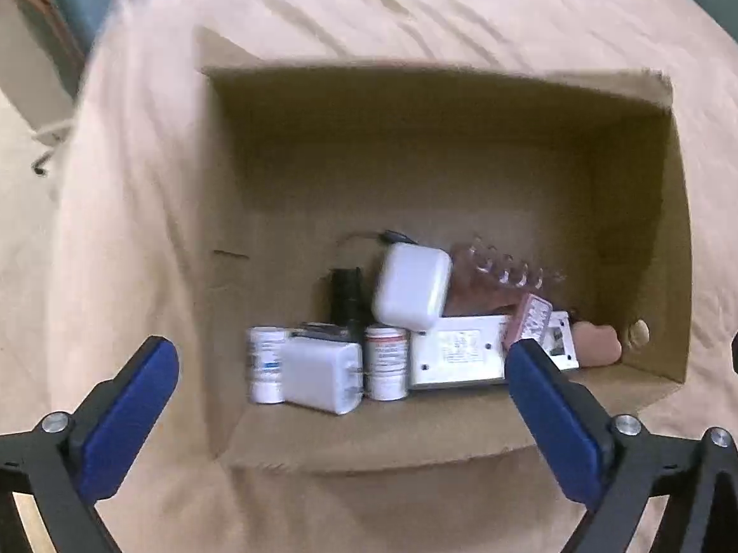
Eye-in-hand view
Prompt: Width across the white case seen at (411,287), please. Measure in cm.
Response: 4.5 cm

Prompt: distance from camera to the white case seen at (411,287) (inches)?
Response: 9.3 in

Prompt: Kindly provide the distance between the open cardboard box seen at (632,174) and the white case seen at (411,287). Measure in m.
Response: 0.184 m

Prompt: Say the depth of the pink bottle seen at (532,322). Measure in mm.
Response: 233 mm

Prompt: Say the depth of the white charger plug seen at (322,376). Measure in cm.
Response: 21.6 cm

